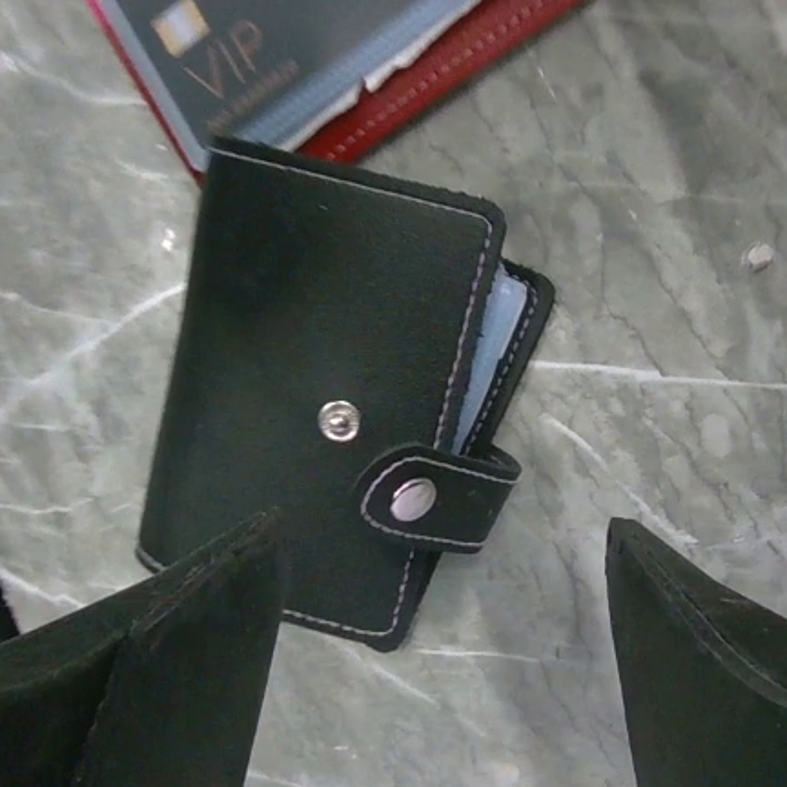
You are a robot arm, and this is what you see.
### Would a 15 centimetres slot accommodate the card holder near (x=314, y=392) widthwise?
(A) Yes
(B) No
(A) Yes

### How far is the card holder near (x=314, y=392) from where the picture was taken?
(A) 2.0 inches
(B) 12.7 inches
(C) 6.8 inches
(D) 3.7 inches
(C) 6.8 inches

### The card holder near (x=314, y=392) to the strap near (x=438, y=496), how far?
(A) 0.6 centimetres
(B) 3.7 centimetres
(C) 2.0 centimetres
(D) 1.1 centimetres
(B) 3.7 centimetres

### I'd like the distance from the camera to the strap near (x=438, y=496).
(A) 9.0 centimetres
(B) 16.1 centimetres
(B) 16.1 centimetres

